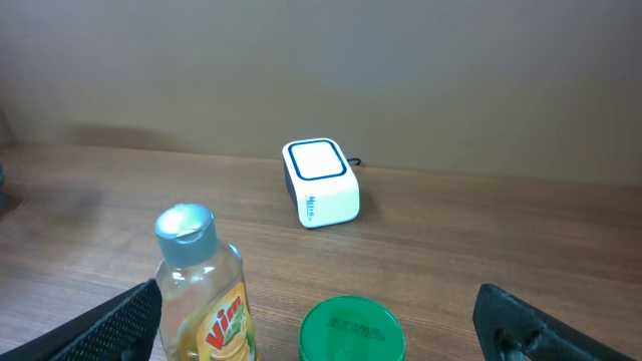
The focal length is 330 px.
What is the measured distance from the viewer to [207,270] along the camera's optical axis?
186 mm

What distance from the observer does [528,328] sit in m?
0.071

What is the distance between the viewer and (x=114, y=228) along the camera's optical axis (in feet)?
1.542

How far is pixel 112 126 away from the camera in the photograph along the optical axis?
30.23 inches

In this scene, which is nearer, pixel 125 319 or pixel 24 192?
pixel 125 319

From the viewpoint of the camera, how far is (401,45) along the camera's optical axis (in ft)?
1.743

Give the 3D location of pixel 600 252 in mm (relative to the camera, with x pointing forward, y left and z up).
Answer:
(391, -344, -88)

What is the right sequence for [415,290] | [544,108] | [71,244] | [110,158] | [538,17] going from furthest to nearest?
[110,158] > [544,108] > [538,17] > [71,244] > [415,290]

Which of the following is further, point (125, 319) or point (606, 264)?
point (606, 264)

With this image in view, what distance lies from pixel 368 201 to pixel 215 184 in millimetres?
278

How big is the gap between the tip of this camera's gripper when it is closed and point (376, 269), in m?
0.298

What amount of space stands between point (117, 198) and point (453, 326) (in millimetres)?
544

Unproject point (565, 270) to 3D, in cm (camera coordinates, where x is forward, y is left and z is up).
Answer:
(36.5, -28.1, -10.2)

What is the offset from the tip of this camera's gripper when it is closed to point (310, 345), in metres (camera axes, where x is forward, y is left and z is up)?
(0.100, 0.004, -0.065)

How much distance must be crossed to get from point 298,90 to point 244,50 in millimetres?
125

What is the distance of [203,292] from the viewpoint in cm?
18.7

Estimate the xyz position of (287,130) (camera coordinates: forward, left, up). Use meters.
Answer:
(0.653, 0.061, 0.098)

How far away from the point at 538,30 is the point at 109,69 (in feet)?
2.652

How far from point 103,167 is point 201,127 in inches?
8.52

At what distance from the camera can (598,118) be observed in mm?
504

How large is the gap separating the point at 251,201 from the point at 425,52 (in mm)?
372

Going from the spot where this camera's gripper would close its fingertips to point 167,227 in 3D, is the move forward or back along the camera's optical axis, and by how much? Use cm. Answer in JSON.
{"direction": "forward", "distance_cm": 8.0}

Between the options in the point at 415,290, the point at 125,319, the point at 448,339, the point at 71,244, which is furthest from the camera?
the point at 71,244

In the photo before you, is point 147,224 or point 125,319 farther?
point 147,224

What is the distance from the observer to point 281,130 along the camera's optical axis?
0.657 m

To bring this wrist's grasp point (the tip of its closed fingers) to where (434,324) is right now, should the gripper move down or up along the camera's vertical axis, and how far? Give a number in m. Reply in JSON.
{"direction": "down", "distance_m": 0.101}

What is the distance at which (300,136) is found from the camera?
2.139ft
